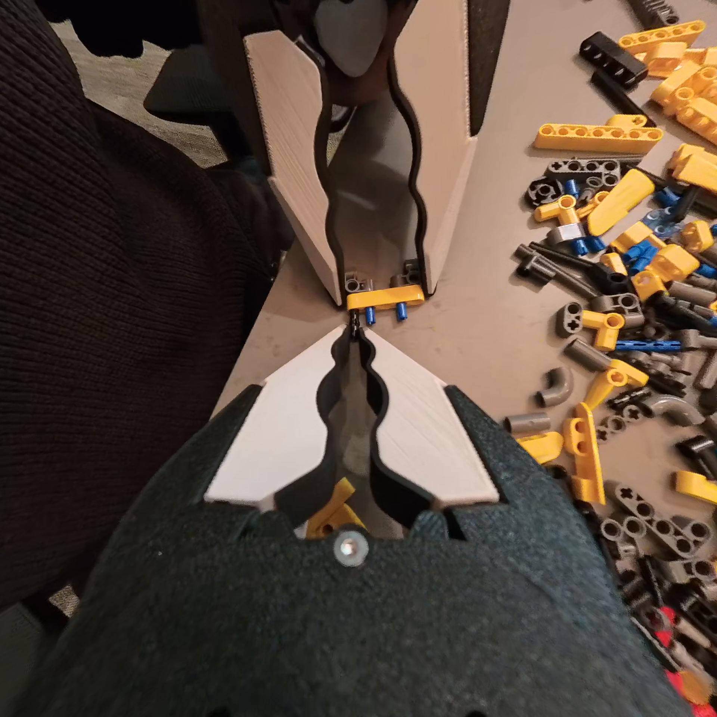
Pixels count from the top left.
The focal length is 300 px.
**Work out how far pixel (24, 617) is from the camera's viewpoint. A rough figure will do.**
about 9 in

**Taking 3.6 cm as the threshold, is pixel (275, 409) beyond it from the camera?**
yes

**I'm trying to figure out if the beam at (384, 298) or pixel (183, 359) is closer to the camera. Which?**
the beam at (384, 298)

